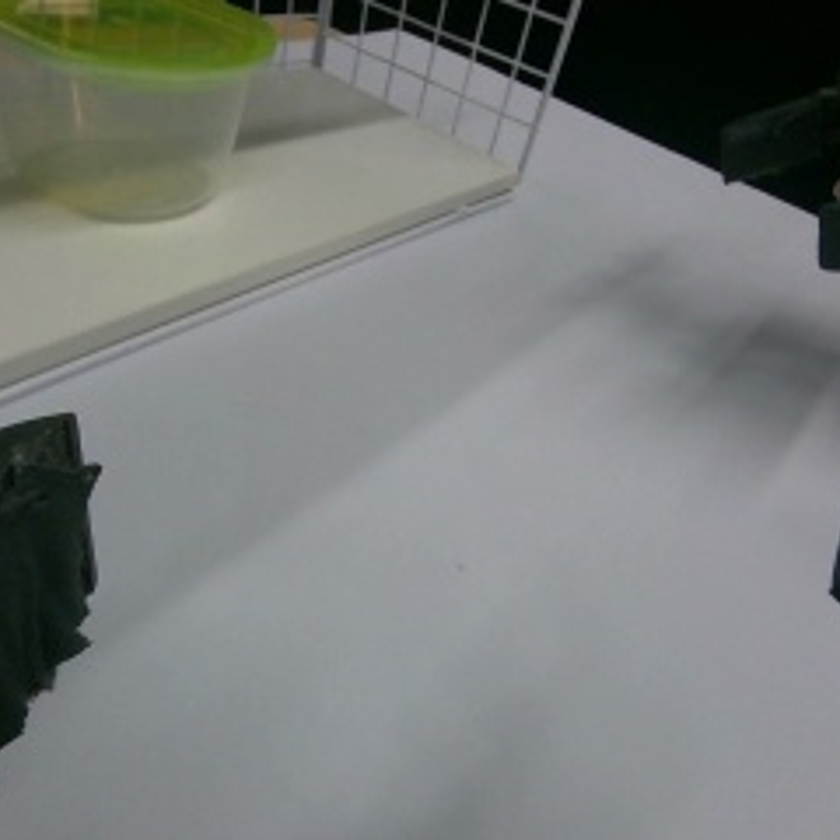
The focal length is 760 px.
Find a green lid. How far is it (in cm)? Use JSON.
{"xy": [183, 40], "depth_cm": 29.3}
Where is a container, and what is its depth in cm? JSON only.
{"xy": [120, 75], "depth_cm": 23.2}
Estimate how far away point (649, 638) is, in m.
0.208
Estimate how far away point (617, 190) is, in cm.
46.4
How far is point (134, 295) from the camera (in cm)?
25.0
